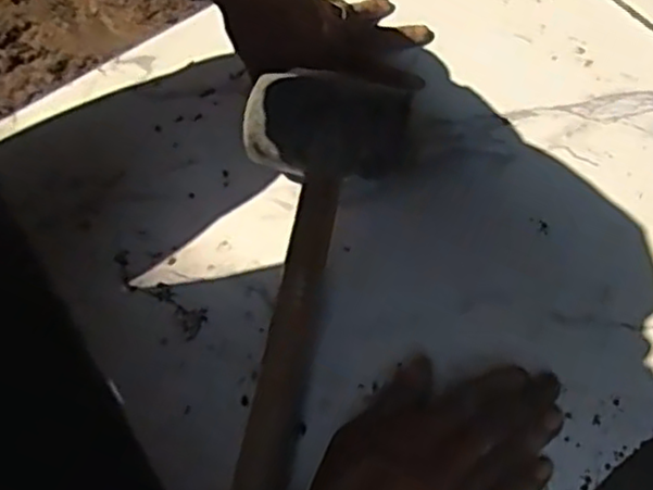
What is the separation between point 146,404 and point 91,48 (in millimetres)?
345

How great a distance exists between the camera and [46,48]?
698mm

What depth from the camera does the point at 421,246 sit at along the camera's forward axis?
0.516 metres

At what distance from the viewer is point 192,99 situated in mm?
608

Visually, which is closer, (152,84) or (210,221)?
(210,221)

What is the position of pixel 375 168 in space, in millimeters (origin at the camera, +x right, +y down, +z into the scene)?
(35, -54, 525)

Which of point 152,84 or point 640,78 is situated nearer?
point 640,78

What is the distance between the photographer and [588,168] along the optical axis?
51.7 centimetres

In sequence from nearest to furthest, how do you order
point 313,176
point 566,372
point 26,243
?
1. point 566,372
2. point 313,176
3. point 26,243

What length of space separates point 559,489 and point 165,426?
0.239 m

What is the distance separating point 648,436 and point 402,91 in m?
0.294

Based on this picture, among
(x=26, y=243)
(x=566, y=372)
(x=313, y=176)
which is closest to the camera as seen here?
(x=566, y=372)

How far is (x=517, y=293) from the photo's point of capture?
0.491 m

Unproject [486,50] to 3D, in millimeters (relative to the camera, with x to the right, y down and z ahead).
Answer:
(127, -155, 575)

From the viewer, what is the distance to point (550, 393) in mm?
453

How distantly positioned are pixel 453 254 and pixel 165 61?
11.67 inches

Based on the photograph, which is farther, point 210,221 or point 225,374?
point 210,221

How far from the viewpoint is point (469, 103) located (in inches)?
22.11

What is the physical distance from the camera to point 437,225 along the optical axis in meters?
0.518

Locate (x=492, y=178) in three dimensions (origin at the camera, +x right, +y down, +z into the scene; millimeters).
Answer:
(120, -47, 525)

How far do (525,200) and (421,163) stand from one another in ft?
0.261

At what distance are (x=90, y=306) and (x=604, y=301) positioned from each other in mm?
341

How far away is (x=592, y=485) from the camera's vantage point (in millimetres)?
430
